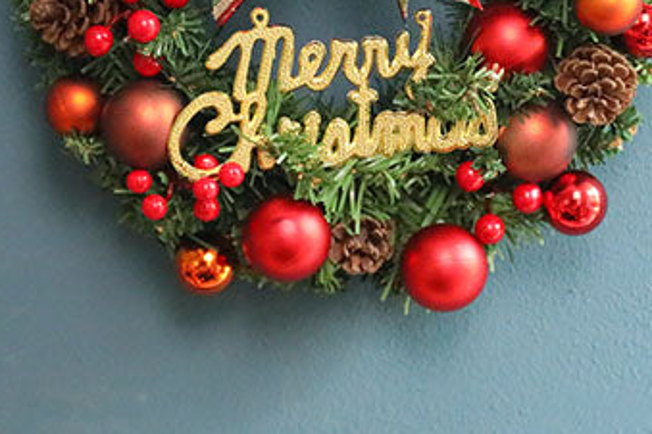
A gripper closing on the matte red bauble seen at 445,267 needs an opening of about 39 mm.
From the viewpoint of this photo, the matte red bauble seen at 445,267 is 1105 mm away.
